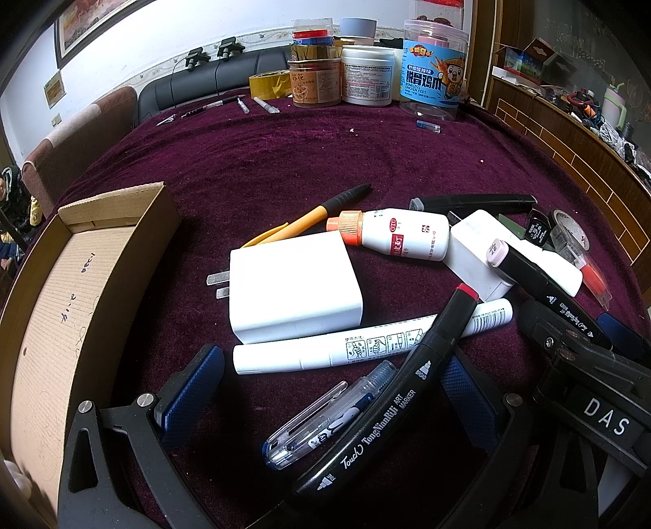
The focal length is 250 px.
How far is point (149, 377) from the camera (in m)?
0.10
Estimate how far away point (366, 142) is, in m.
0.24
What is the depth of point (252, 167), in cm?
21.3
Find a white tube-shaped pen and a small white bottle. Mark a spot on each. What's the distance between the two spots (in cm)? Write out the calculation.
White tube-shaped pen: at (353, 346), depth ≈ 10.4 cm
Small white bottle: at (392, 232), depth ≈ 12.9 cm
Gap across the image ≈ 5.8 cm
Depth gap = 12.9 - 10.4 = 2.5 cm
Straight-line distance = √(gap across the image² + depth gap²) = √(5.8² + 2.5²) = 6.3 cm
